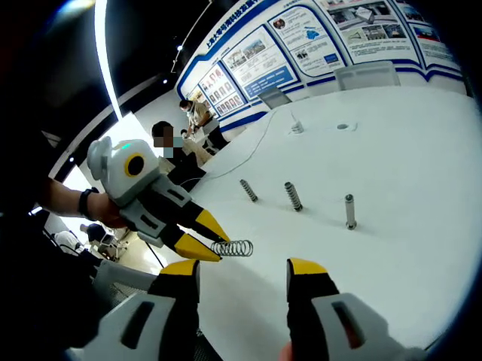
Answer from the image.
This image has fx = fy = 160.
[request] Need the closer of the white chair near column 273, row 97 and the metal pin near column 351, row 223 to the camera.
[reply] the metal pin
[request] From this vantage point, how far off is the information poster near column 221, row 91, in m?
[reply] 2.975 m
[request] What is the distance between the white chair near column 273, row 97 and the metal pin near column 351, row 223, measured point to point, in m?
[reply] 2.109 m
